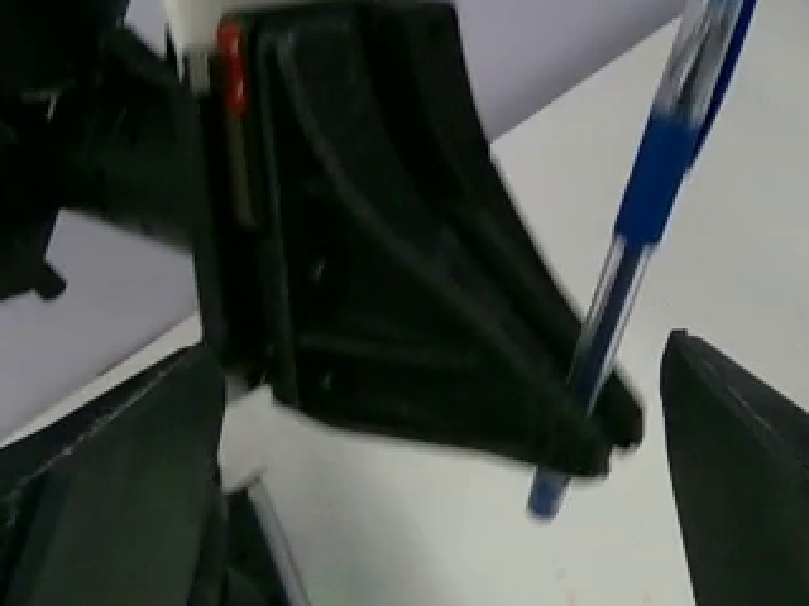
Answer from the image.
<question>Am I to the right of the blue pen, meaning I should slide left?
Options: No | Yes</question>
<answer>No</answer>
<question>How far ahead along the tool axis is the blue pen from the TCP?
Options: 6 centimetres | 2 centimetres | 3 centimetres | 1 centimetre</question>
<answer>6 centimetres</answer>
